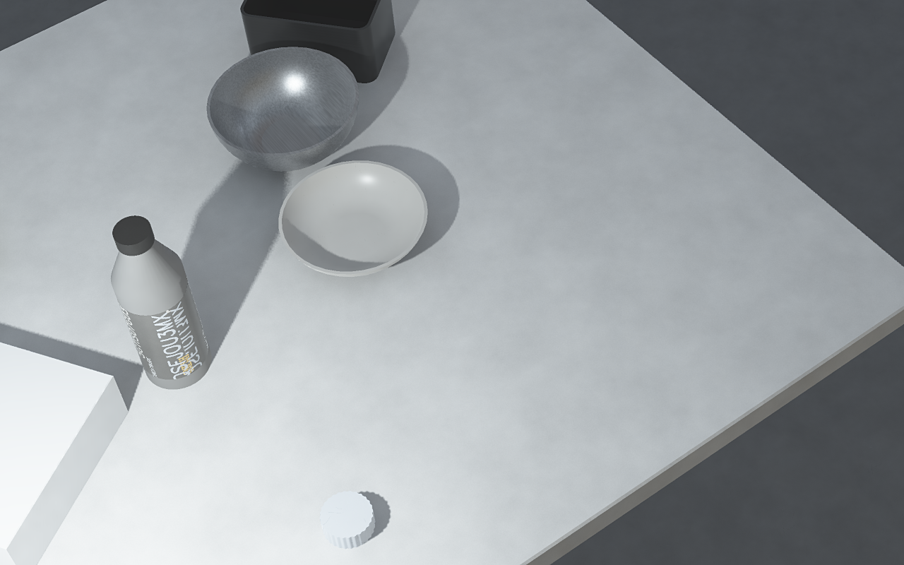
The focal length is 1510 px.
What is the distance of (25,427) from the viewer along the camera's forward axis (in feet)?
3.955

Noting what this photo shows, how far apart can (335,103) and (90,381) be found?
388 mm

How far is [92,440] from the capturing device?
4.022 feet

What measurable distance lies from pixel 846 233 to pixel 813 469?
66.3 cm

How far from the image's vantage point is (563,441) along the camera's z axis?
48.45 inches

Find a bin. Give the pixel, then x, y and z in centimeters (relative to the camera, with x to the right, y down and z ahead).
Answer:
[330, 40], at (-11.7, -23.4, 146.6)

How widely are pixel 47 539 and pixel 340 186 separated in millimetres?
415

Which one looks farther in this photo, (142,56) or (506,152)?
(142,56)

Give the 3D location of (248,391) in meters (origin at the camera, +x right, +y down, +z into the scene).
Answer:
(-0.172, 0.092, 1.280)

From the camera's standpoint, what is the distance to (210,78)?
1.520m

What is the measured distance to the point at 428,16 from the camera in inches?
61.29

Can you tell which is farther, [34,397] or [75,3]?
[75,3]

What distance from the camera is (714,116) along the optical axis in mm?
1445

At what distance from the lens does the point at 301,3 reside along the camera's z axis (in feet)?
5.102

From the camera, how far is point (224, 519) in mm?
1205

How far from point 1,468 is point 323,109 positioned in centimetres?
48.1

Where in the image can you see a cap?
[347, 520]

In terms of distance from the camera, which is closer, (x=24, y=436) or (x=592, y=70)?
(x=24, y=436)

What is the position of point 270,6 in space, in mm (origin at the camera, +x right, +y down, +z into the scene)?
(-186, -283, 1550)
